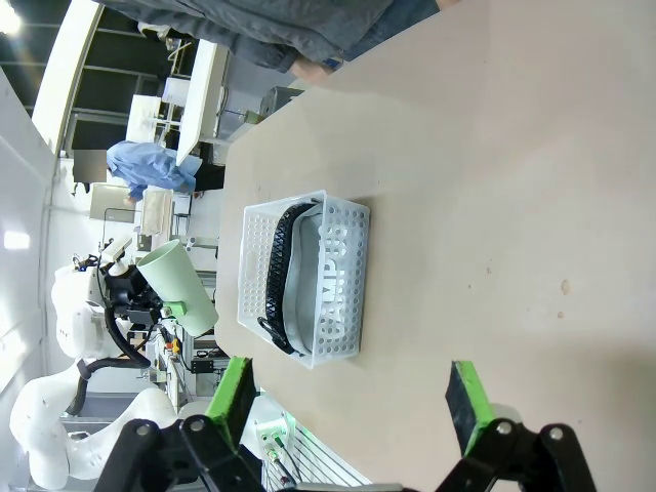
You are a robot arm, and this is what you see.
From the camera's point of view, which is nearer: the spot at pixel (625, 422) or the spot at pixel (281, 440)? The spot at pixel (625, 422), I think.
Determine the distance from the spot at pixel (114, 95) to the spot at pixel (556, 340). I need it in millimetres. Estimated: 5553mm.
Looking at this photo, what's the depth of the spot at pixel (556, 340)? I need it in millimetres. Roughly 251mm from the viewpoint.
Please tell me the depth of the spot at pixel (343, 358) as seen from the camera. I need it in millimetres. I'd estimate 499mm.
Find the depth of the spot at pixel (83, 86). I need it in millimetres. Depth: 3979mm.
